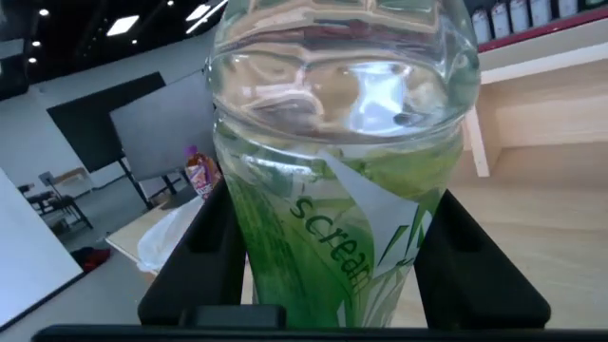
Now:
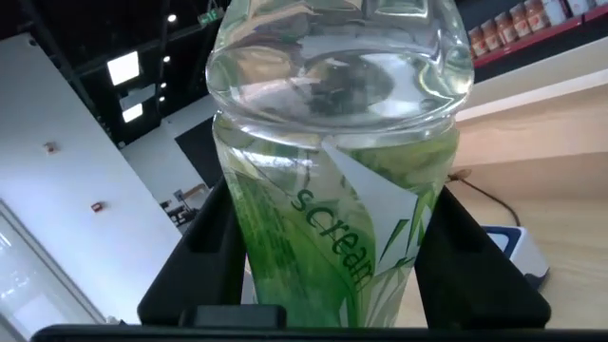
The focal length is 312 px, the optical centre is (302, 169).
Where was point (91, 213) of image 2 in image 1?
out of view
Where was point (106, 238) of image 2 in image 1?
out of view
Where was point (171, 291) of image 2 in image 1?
on the gripper
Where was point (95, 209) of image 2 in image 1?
out of view
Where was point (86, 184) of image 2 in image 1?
out of view
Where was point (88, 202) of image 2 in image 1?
out of view
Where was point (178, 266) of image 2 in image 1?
on the gripper
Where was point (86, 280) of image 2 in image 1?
out of view
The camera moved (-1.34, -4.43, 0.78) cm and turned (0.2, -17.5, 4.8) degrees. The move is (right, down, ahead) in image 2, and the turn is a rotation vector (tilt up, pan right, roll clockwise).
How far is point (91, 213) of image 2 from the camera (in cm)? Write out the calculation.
Same point in image 1: out of view, so can't triangulate
Depth ≈ 322.1 cm
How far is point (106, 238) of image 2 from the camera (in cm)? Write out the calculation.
Same point in image 1: out of view, so can't triangulate
Depth ≈ 316.5 cm
